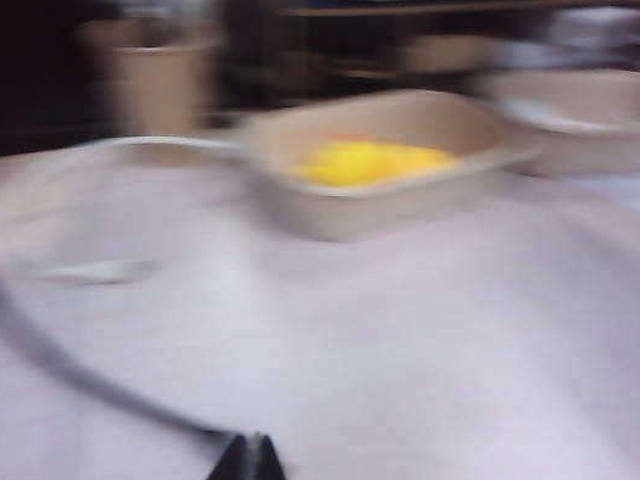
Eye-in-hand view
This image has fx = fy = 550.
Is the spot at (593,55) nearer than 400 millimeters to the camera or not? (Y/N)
N
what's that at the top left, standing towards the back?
it's a blurry tan container that looks like a tall cup or bin.
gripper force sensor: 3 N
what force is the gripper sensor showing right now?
it's showing 3 N.
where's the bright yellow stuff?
inside a beige tub
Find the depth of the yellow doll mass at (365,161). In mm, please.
approximately 367 millimeters
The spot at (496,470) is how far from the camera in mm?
approximately 231 millimeters
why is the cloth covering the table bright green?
it isn't green, it's a pale pinkish white.
